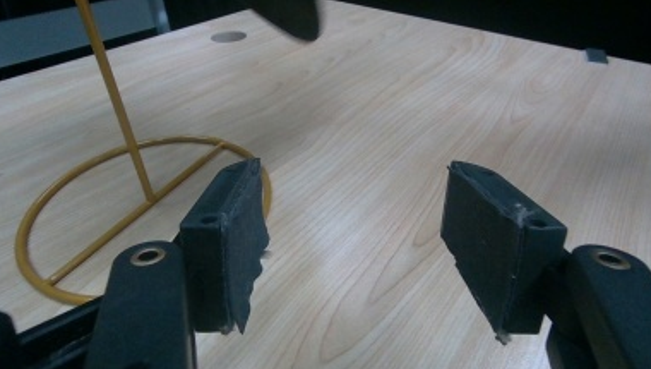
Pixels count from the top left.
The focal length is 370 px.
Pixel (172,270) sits 0.065 m from the camera.
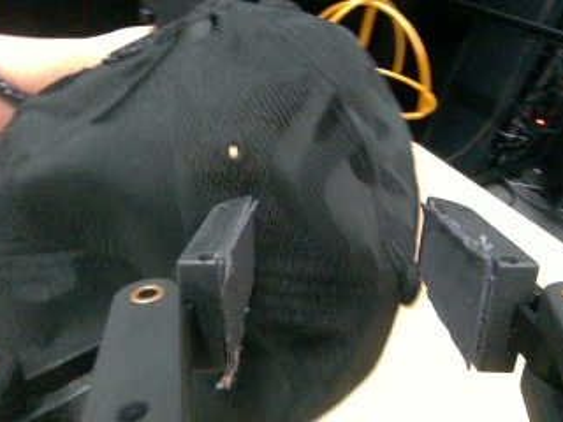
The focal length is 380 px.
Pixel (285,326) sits 0.115 m from the camera.
